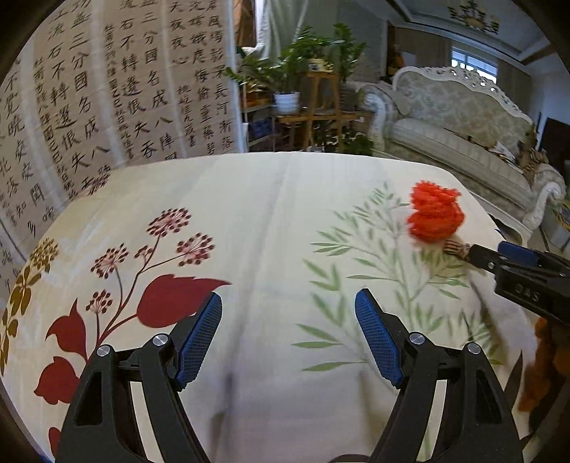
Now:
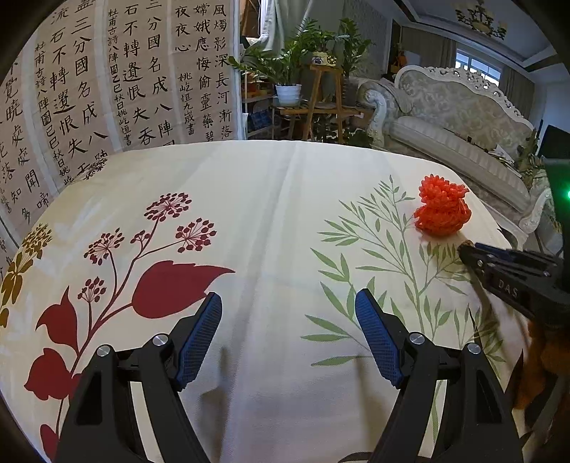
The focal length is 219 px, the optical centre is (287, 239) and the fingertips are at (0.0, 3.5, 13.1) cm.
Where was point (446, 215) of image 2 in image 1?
[438, 221]
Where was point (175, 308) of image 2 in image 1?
[177, 317]
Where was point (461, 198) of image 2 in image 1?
[453, 202]
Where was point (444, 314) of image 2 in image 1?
[436, 319]
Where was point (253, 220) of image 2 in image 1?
[249, 233]
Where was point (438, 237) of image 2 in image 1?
[432, 243]
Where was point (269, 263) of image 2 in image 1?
[263, 275]
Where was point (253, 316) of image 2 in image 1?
[247, 326]
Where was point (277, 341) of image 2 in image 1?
[270, 348]
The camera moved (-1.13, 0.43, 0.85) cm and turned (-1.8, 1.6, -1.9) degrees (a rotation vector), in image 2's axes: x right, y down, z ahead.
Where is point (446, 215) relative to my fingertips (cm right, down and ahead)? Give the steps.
In image 1: (438, 221)
Lens distortion: too large to triangulate
Estimated depth ≈ 16.7 cm
Right of the camera ≈ 15.0 cm
Down from the camera ≈ -2.2 cm
Offset = (right, down, depth) - fingertips = (15.0, -2.2, 16.7) - (0.0, 3.5, 13.1) = (15.0, -5.7, 3.6) cm
Between the fingers? no
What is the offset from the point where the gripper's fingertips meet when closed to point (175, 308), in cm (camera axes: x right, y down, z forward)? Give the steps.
In image 1: (177, 317)
Lens distortion: too large to triangulate
Estimated depth ≈ 13.5 cm
Right of the camera ≈ -8.0 cm
Down from the camera ≈ 4.9 cm
Offset = (right, down, depth) - fingertips = (-8.0, 4.9, 13.5) - (0.0, 3.5, 13.1) = (-8.0, 1.4, 0.4) cm
Between the fingers? no
